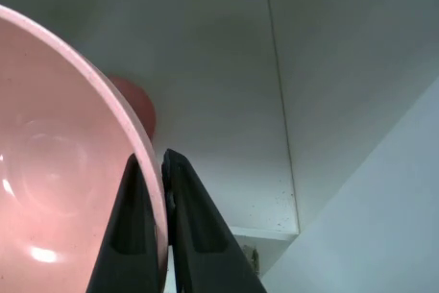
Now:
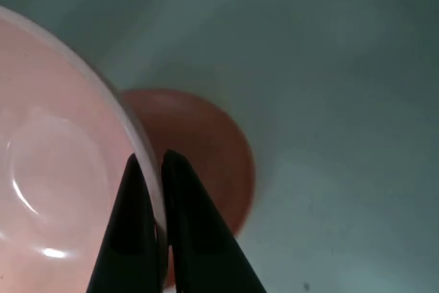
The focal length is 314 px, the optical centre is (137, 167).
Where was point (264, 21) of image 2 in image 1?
[167, 41]
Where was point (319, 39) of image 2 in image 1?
[196, 53]
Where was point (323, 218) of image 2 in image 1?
[193, 142]
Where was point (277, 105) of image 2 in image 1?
[172, 88]
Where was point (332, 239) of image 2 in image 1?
[197, 150]
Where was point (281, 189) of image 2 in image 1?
[174, 130]
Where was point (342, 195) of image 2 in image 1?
[202, 131]
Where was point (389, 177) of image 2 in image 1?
[224, 121]
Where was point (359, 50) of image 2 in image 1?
[216, 59]
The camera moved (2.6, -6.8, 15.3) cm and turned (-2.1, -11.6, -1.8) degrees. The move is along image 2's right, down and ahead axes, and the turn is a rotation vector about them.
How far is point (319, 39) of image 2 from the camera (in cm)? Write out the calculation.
Same point in image 1: (196, 53)
Lens distortion: small
Corrected for the turn = (196, 53) rotated by (2.1, 11.6, 1.8) degrees = (271, 35)
Parallax in x = 271 − 319 = -48 px
Pixels from centre = 271 − 137 = 134 px
Depth = (focal length × move right − pixels from centre × move ahead) / parallax = (314 × 2.6 − 134 × 15.3) / (-48) = (816.4 − 2050.2) / (-48) = -1233.8 / (-48) = 25.7 cm
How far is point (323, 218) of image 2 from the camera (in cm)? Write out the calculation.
Same point in image 1: (193, 142)
Lens distortion: small
Corrected for the turn = (193, 142) rotated by (2.1, 11.6, 1.8) degrees = (263, 131)
Parallax in y = 131 − 218 = -87 px
Pixels from centre = 131 − 167 = -36 px
Depth = (focal length × move down − pixels from centre × move ahead) / parallax = (314 × (-6.8) − (-36) × 15.3) / (-87) = (-2135.2 − (-550.8)) / (-87) = -1584.4 / (-87) = 18.2 cm
